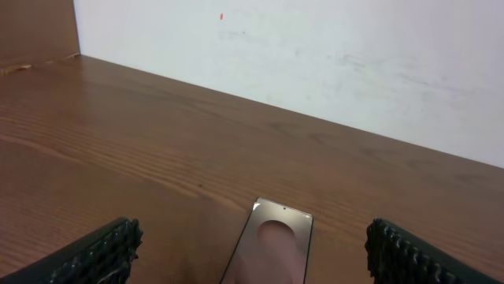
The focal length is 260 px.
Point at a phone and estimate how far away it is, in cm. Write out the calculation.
Position in the image: (268, 260)
Edge pixels: (239, 239), (307, 263)
Size in pixels = √((307 − 239)² + (263 − 239)²) = 72 px
Physical size ≈ 7.7 cm
Depth = focal length × physical size / size in pixels = 260 × 7.7 / 72 = 27.8 cm
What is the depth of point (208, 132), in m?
0.46
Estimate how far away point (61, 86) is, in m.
0.49
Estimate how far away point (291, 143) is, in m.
0.49
